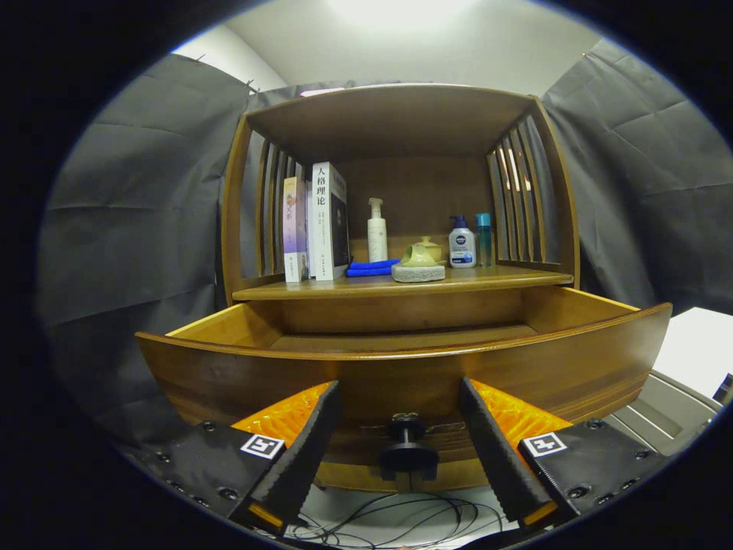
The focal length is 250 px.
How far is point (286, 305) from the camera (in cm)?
45.6
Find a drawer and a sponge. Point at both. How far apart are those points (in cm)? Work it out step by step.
Drawer: at (548, 342), depth ~ 13.6 cm
Sponge: at (406, 273), depth ~ 34.3 cm
Offset across the image ~ 10.6 cm
Depth offset = 34.3 - 13.6 = 20.7 cm
Straight-line distance = sqrt(offset across the image**2 + depth offset**2) = sqrt(10.6**2 + 20.7**2) = 23.3 cm
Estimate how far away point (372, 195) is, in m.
0.64
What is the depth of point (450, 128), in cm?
45.4
